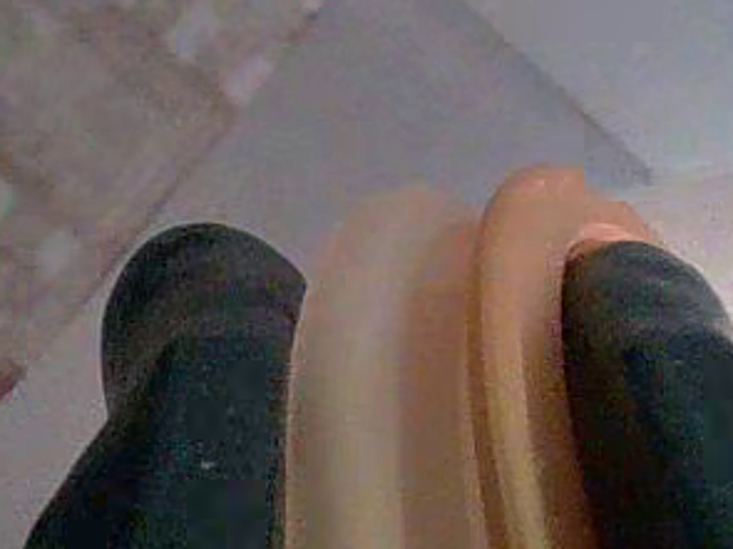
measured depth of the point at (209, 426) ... 6.4 cm.
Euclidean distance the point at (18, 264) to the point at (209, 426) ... 61.4 cm.
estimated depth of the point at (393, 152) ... 65.3 cm.
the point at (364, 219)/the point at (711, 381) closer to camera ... The point at (711, 381).
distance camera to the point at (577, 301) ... 7.9 cm.
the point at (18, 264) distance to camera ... 64.0 cm.
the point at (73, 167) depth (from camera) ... 63.9 cm.
